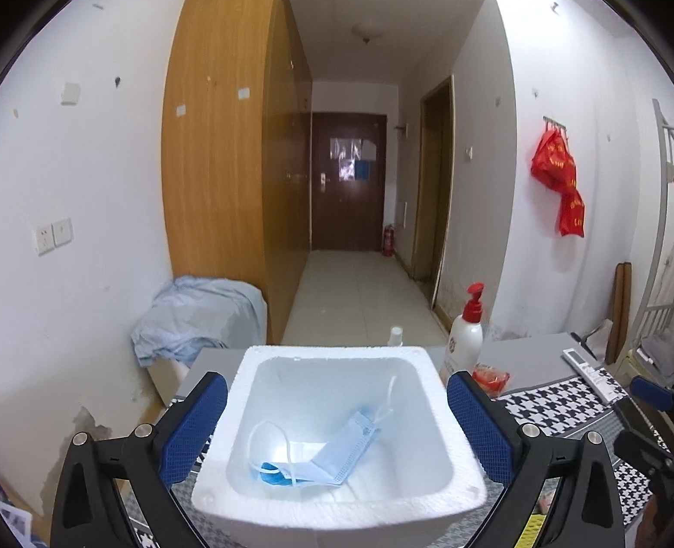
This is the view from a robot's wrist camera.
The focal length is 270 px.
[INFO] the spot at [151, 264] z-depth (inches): 44.7
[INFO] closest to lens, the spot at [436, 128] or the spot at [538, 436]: spot at [538, 436]
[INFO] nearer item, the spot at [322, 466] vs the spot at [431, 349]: spot at [322, 466]
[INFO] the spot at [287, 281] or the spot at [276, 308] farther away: spot at [287, 281]
